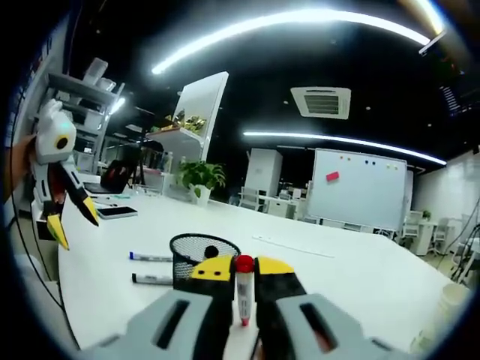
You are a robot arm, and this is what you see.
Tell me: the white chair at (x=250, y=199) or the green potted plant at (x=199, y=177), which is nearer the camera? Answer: Measured from the camera, the closer of the white chair at (x=250, y=199) and the green potted plant at (x=199, y=177) is the green potted plant.
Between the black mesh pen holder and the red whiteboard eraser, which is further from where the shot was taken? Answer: Given the red whiteboard eraser and the black mesh pen holder, the farther one from the lens is the red whiteboard eraser.
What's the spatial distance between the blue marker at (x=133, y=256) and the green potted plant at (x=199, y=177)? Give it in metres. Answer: distance from the blue marker at (x=133, y=256) to the green potted plant at (x=199, y=177) is roughly 0.798 metres
